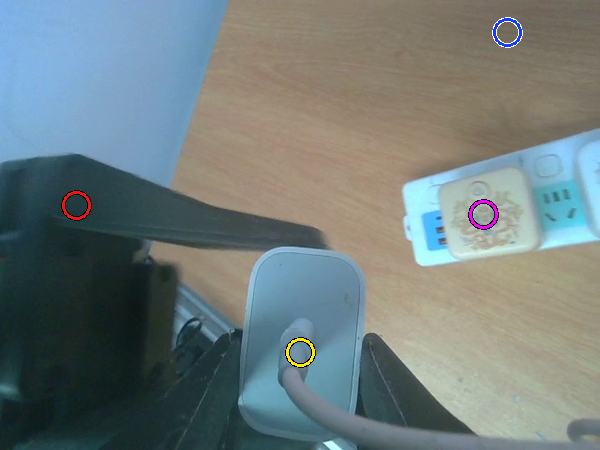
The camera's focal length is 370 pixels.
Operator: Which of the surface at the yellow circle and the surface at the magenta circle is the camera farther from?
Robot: The surface at the magenta circle.
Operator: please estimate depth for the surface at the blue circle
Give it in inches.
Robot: Approx. 13 inches.
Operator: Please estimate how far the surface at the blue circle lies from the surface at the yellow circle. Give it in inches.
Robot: Approx. 15 inches.
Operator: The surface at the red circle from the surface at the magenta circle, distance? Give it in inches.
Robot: Approx. 9 inches.
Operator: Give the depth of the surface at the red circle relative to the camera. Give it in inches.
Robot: Approx. 4 inches.
